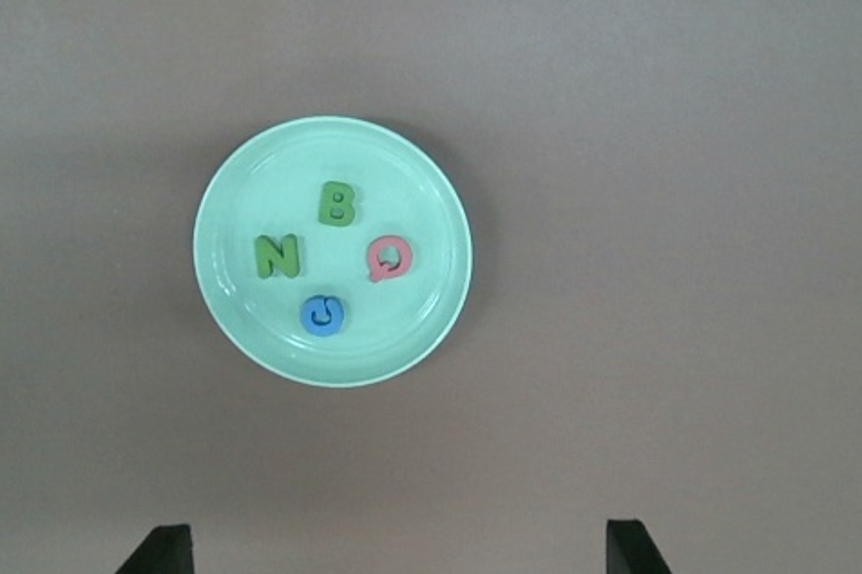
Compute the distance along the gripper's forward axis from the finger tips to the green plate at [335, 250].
14.3 inches forward.
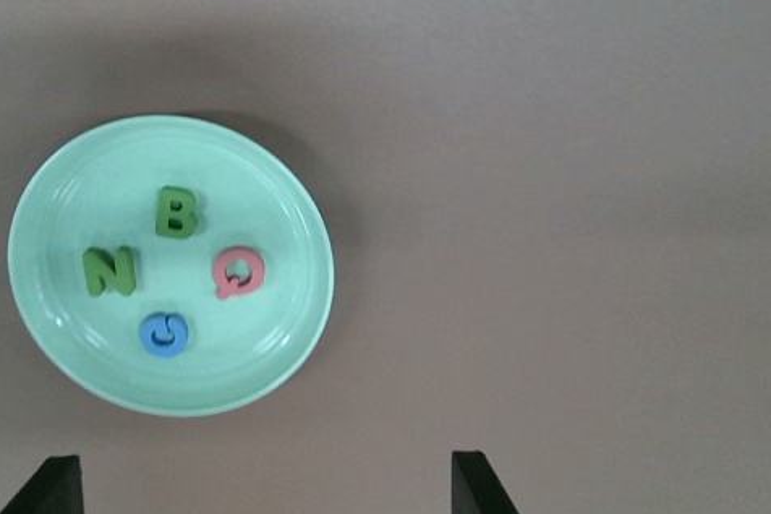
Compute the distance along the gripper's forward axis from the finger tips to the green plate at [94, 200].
9.2 inches forward.
